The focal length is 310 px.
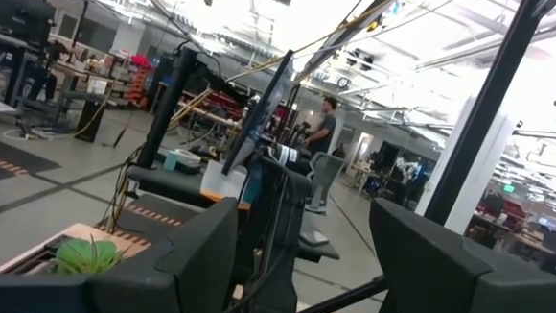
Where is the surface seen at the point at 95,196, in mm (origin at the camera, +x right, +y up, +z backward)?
(-1624, -353, -2735)

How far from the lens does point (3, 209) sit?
80.60 inches

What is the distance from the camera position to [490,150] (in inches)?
141.23

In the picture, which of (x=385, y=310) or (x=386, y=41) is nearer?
(x=385, y=310)

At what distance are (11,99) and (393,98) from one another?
519.2 cm

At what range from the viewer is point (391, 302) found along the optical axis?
2.185 ft

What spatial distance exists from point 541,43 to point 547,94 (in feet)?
2.622

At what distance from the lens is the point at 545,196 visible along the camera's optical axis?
166.72 inches

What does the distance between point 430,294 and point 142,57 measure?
18.279 feet

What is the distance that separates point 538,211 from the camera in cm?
430.6

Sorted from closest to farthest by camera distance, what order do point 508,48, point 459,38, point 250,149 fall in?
1. point 508,48
2. point 250,149
3. point 459,38

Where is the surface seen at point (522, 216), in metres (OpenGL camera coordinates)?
(3.515, -0.859, -4.425)

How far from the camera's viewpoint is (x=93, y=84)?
413.8 centimetres

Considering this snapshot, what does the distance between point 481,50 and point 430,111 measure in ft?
5.467

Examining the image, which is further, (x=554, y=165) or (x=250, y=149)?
(x=554, y=165)

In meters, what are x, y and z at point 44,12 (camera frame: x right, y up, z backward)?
(-2.515, 1.555, -3.296)

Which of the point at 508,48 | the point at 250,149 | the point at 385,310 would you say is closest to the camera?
the point at 508,48

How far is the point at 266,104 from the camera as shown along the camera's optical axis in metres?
0.935

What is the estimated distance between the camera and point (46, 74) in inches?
142.08

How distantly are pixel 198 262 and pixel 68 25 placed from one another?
5.408 m

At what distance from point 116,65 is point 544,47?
18.082 ft

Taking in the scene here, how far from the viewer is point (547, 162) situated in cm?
414.1

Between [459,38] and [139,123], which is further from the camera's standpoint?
[139,123]
